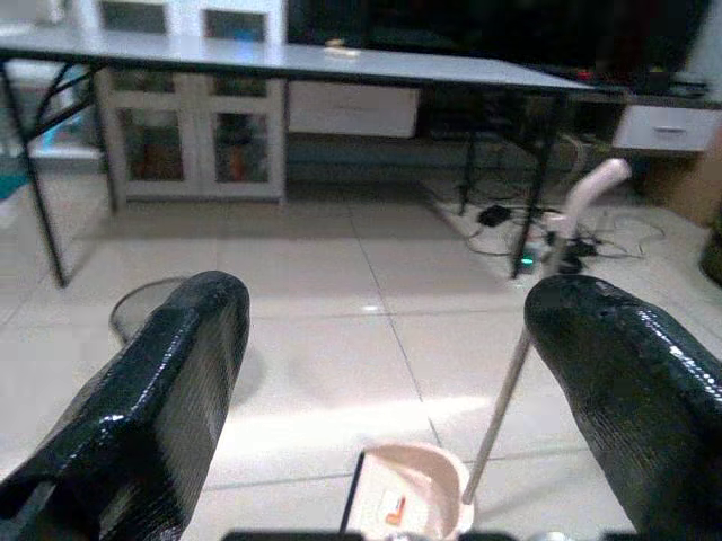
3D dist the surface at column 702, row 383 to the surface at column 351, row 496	93.0 cm
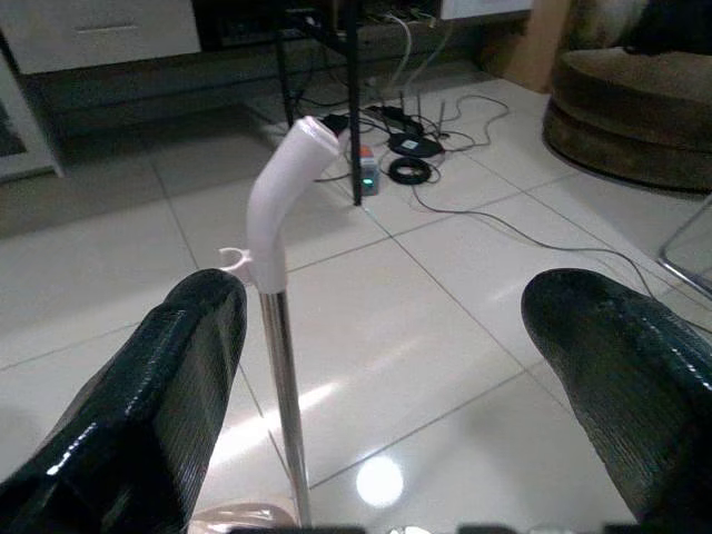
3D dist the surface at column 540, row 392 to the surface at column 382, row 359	33.0 cm
